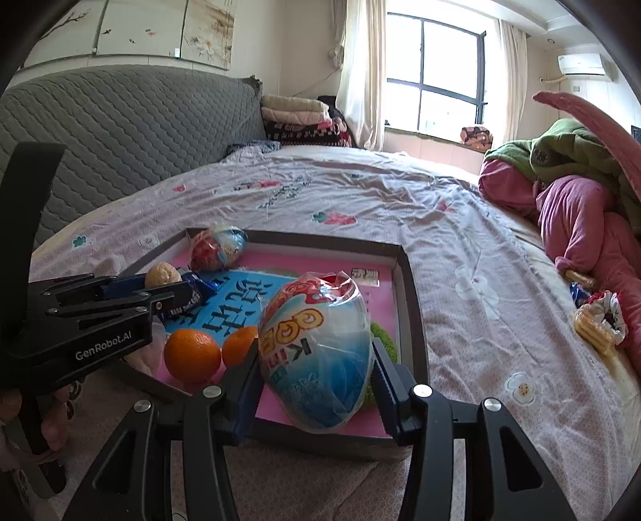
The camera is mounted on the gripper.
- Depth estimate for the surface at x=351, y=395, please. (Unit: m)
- 0.079 m
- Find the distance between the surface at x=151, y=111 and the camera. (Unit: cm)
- 62.9 cm
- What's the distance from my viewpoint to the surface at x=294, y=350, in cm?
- 7.9 cm
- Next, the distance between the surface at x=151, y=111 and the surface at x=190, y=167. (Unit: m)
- 0.349 m
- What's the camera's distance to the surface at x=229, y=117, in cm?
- 115.1 cm
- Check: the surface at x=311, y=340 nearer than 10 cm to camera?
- Yes
